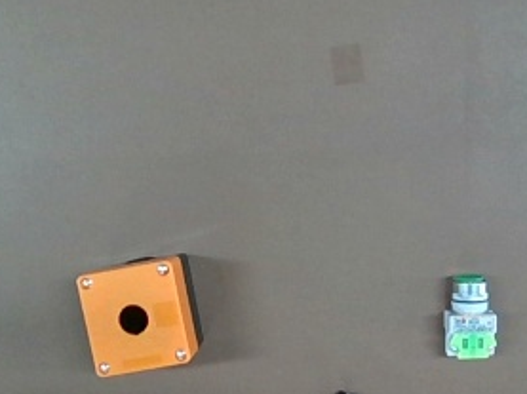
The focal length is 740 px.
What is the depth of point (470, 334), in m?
0.58
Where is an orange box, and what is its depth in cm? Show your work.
Pixel: (141, 311)
Edges: (86, 326), (195, 306)
Span in pixels = √((195 - 86)² + (326 - 306)²) = 111 px
Actual span ≈ 8.0 cm
Distance = focal length · actual span / span in pixels = 740 · 8.0 / 111 = 53.3 cm
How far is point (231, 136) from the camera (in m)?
0.58
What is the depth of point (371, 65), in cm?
57.6
